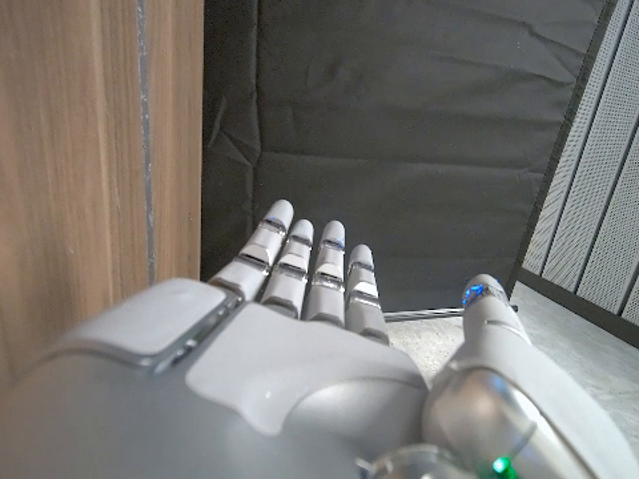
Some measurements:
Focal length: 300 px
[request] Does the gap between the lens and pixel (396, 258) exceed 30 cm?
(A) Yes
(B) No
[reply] (A) Yes
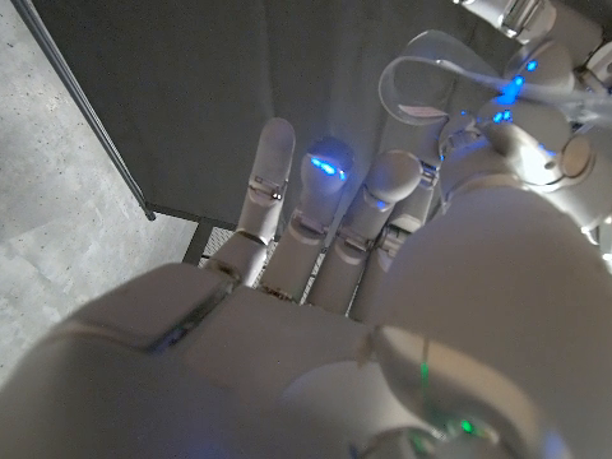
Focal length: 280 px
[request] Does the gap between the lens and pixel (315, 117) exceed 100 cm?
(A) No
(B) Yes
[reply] (A) No
